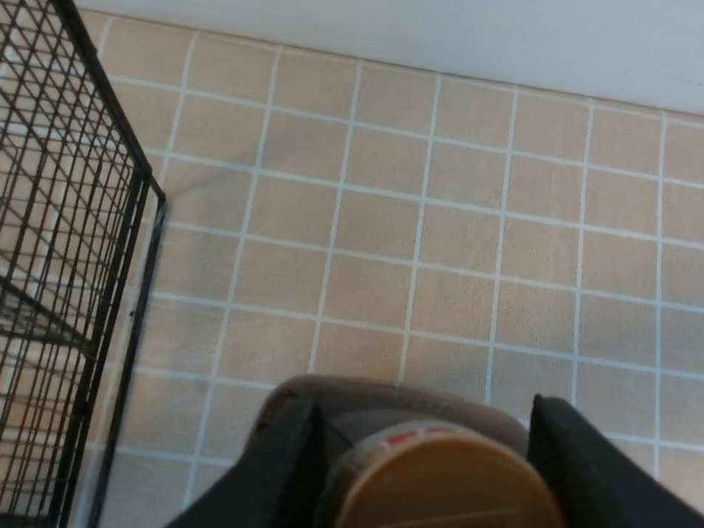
When the point at (516, 66) and the point at (50, 470) are compared by distance to the camera, the closer is the point at (50, 470).
Measured from the camera, the point at (367, 226) is 39cm away.
The depth of the point at (28, 398) is 34cm.
Checking the point at (51, 471) against the point at (438, 369), the one with less depth is the point at (51, 471).
The point at (193, 477) sits 34cm from the camera.
